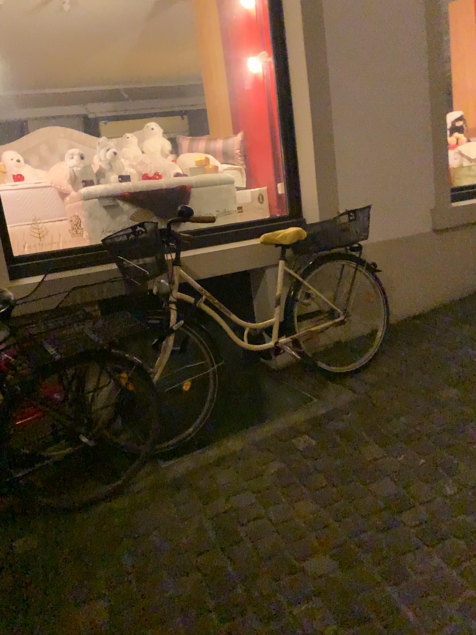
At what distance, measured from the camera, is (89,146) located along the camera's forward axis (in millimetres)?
2865

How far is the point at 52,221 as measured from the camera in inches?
111

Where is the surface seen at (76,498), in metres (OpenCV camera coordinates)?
(-0.68, 0.80, 2.23)

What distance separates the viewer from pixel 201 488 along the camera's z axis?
2.23 metres

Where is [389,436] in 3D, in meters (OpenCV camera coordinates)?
(0.70, 0.57, 2.40)

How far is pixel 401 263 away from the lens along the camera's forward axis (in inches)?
144

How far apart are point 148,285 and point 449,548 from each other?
5.22 ft

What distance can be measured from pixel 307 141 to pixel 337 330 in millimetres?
1170

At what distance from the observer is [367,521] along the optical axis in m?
1.89

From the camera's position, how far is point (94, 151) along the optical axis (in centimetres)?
288

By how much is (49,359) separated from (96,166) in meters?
1.40

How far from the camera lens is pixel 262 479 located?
2.24 meters

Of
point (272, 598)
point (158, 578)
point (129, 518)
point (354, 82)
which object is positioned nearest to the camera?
point (272, 598)

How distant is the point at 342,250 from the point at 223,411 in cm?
114

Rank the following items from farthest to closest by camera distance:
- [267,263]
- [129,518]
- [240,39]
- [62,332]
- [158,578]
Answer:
[240,39]
[267,263]
[129,518]
[62,332]
[158,578]

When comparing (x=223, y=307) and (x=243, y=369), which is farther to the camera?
(x=243, y=369)

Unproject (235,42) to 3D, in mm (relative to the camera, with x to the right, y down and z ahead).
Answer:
(-9, -1883, 3686)

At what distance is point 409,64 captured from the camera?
345cm

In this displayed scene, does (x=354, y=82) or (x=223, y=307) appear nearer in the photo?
(x=223, y=307)

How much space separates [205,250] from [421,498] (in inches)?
66.3

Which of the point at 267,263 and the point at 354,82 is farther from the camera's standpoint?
the point at 354,82

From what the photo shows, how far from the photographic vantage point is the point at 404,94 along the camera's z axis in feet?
11.4

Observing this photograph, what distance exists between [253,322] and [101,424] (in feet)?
4.09
